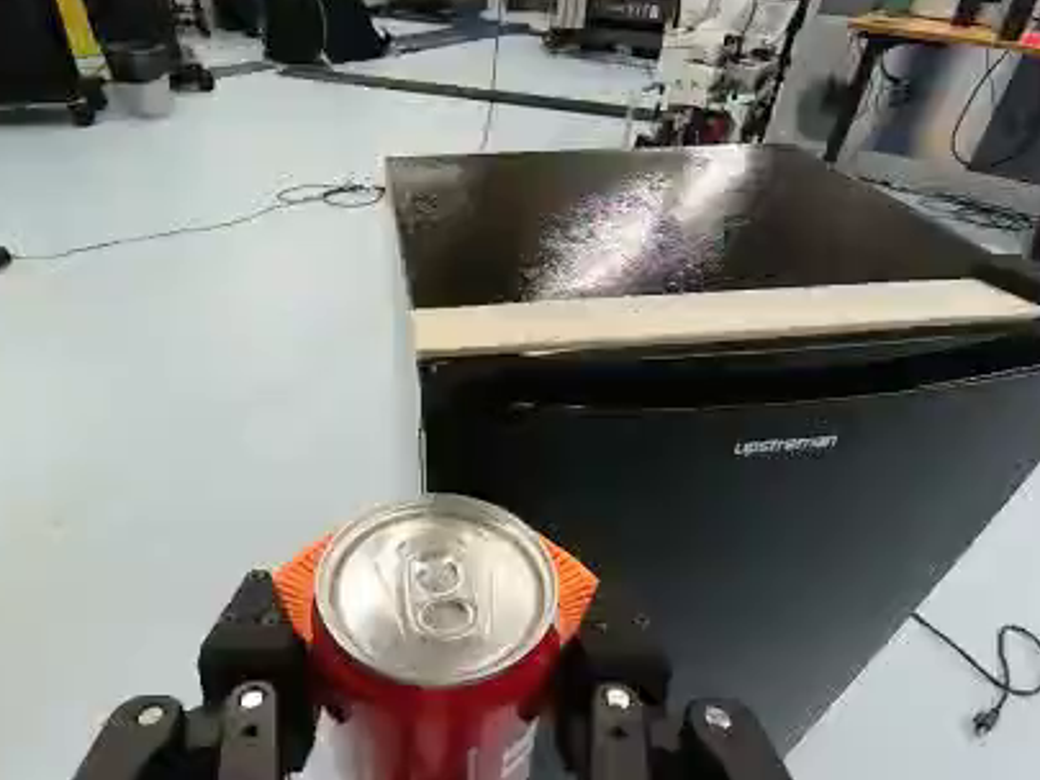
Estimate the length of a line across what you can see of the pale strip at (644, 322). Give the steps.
Real size ≈ 42.7 cm
Edges: (413, 335), (1028, 301)
Size in pixels = sqrt((1028 - 413)^2 + (335 - 301)^2) = 616 px
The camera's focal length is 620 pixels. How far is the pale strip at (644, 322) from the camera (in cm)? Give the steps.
Depth = focal length * real size / size in pixels = 620 * 42.7 / 616 = 43.0 cm
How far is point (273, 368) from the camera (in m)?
1.78
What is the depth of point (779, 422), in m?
0.39
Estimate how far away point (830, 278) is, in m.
0.45
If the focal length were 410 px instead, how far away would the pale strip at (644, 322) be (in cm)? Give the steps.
Depth = focal length * real size / size in pixels = 410 * 42.7 / 616 = 28.4 cm
